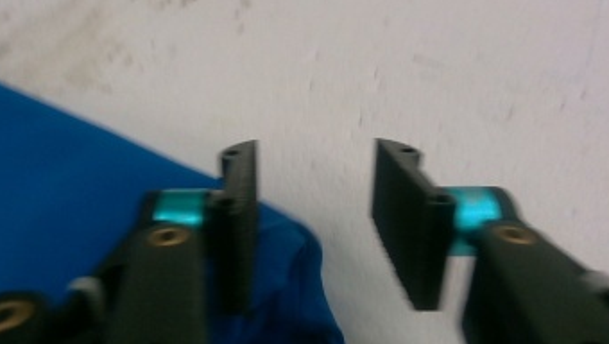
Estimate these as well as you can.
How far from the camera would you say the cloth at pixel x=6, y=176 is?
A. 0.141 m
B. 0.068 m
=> A
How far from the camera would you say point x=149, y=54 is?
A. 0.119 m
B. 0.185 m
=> B
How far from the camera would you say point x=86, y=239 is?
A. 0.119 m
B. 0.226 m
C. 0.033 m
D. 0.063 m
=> A
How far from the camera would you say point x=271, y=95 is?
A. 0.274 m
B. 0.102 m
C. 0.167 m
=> C
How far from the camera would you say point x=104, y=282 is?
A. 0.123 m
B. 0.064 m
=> B
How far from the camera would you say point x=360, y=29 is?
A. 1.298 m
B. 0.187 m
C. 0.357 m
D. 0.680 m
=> B
